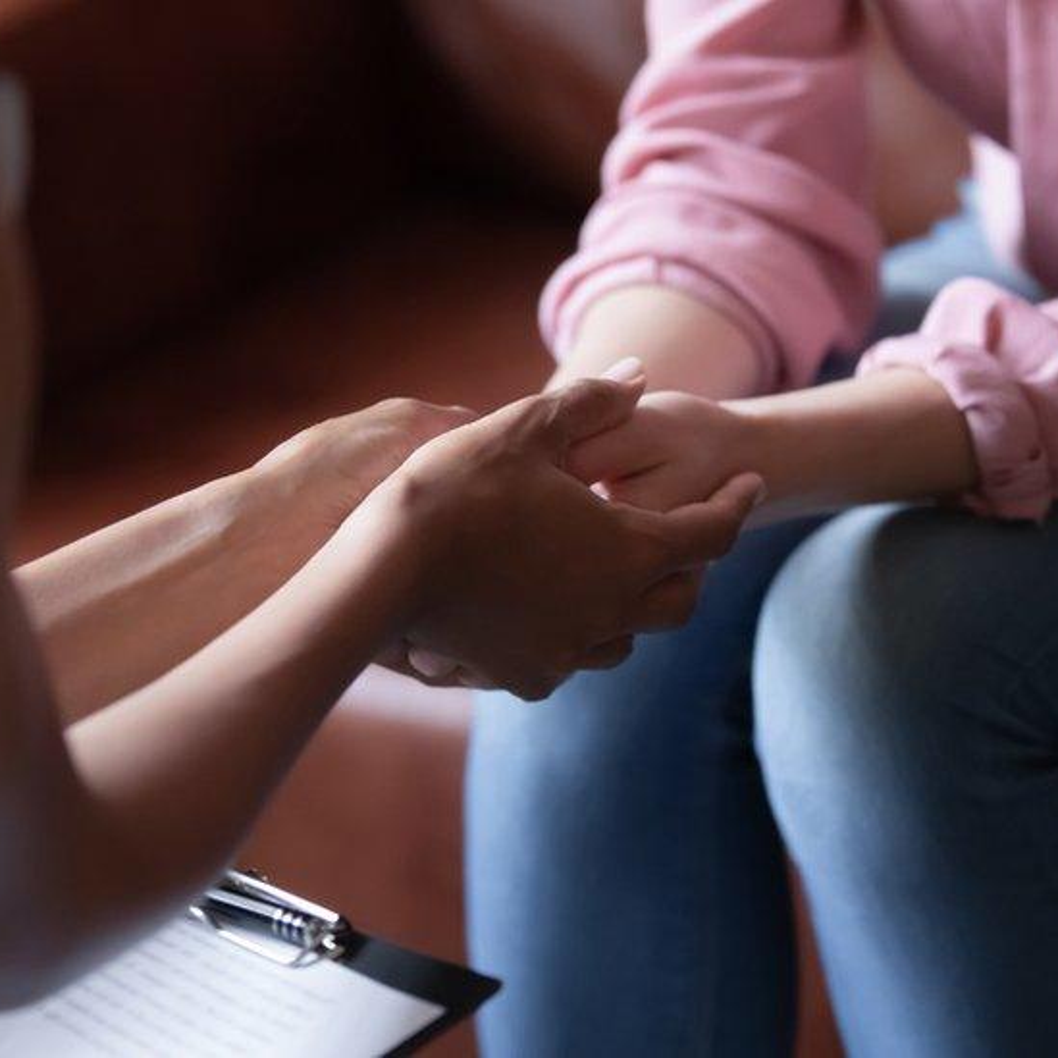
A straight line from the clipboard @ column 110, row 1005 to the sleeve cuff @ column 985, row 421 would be 41 centimetres long.
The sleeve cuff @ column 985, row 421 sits 140 centimetres from the camera.
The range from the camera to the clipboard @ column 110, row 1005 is 126 centimetres.
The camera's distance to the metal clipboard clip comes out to 128 centimetres.
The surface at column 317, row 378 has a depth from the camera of 187 centimetres.
